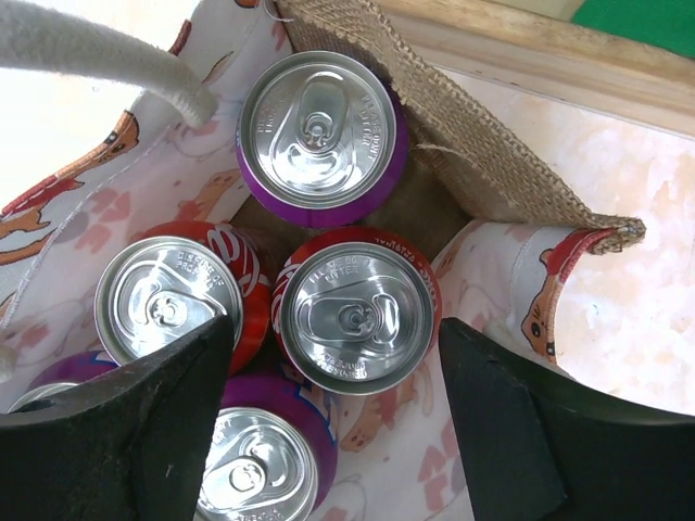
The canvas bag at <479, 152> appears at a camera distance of 5 inches.
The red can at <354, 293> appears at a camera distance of 6 inches.
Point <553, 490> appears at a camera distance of 3 inches.
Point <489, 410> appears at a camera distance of 4 inches.
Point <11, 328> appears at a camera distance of 6 inches.
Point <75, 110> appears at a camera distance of 10 inches.
